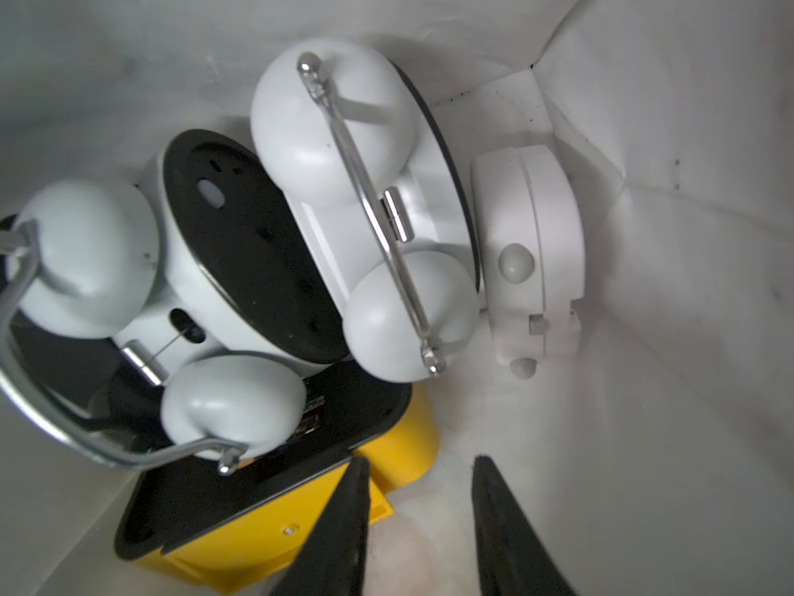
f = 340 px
lateral correction for the white twin-bell alarm clock located at (366, 209)	Left.
gripper advance needed to reach the white twin-bell alarm clock located at (366, 209)	36mm.
Cam view up-or-down from the tool axis for the white twin-bell alarm clock located at (366, 209)	Up.
